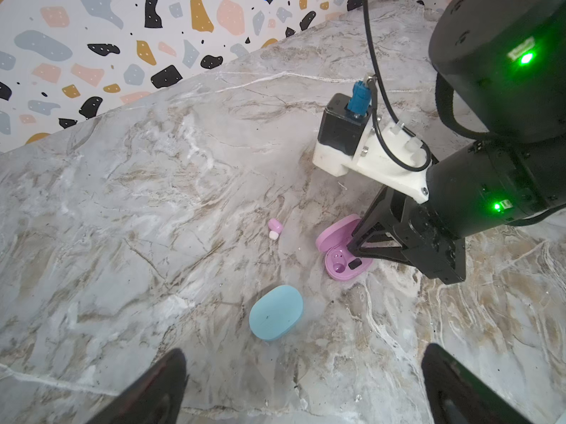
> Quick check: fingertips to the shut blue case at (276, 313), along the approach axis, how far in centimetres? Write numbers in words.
Twelve centimetres.
